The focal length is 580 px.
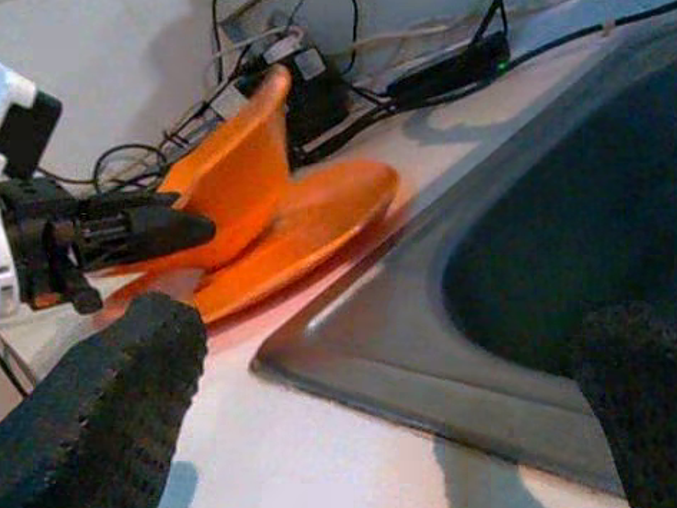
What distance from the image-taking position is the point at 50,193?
291 mm

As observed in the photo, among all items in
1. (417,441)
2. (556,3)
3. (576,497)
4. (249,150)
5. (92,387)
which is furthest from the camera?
(556,3)

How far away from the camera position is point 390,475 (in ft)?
0.541

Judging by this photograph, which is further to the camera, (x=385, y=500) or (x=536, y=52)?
(x=536, y=52)

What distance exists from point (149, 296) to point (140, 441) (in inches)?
1.06

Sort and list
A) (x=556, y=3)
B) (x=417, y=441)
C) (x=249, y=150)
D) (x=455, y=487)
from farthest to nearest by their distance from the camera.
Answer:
(x=556, y=3) > (x=249, y=150) > (x=417, y=441) > (x=455, y=487)

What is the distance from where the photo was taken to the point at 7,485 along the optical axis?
0.057m

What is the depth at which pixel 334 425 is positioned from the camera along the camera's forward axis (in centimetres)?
19.9

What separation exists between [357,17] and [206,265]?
0.486 m

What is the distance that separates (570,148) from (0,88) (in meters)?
0.317

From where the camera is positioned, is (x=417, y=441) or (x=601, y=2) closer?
(x=417, y=441)

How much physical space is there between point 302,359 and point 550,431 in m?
0.121

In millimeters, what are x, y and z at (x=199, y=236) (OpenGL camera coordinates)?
(-82, 10, -341)

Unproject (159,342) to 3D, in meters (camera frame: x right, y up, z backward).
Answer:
(-0.026, -0.013, -0.083)

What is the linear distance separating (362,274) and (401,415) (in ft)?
0.405

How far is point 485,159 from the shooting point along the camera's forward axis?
0.375m

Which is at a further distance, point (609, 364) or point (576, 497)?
point (576, 497)

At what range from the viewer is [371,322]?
0.249 m

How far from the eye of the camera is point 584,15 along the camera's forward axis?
1.739ft

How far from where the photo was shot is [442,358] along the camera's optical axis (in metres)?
0.200

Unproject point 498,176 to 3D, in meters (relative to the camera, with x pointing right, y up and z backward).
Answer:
(0.097, 0.046, -0.341)

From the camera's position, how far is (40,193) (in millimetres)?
288

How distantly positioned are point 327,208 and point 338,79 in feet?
1.449
